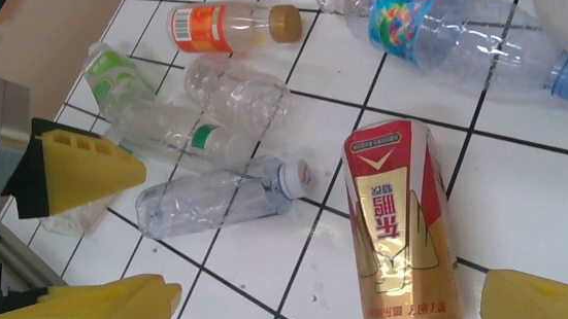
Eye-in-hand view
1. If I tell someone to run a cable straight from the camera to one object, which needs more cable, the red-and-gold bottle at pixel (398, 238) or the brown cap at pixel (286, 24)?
the brown cap
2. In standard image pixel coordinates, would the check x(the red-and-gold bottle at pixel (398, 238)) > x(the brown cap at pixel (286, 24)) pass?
yes
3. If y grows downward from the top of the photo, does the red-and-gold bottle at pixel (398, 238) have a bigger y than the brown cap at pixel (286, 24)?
yes
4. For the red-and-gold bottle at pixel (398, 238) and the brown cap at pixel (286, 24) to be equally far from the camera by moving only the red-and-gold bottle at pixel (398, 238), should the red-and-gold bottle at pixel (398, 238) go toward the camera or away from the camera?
away from the camera
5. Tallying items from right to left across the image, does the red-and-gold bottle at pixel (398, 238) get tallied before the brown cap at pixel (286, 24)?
yes
